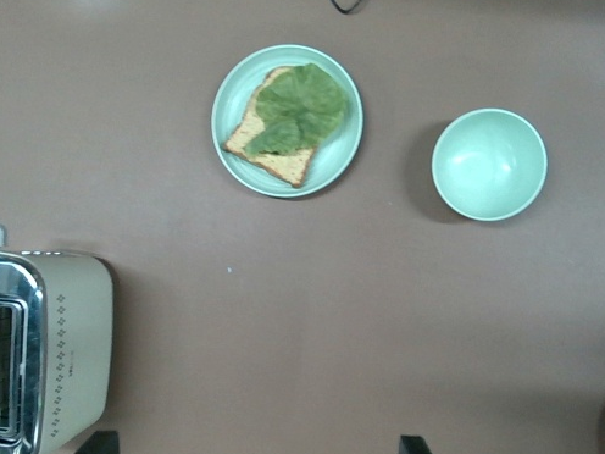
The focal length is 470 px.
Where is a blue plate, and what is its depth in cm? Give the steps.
Position in the image: (336, 154)
Opposite edges: (287, 45), (287, 197)
Span in pixels = 197 - 45 = 152 px
True span ≈ 20.0 cm
Depth = focal length · true span / span in pixels = 470 · 20.0 / 152 = 61.8 cm
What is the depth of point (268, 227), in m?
0.653
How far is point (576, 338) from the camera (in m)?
0.620
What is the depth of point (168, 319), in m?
0.673
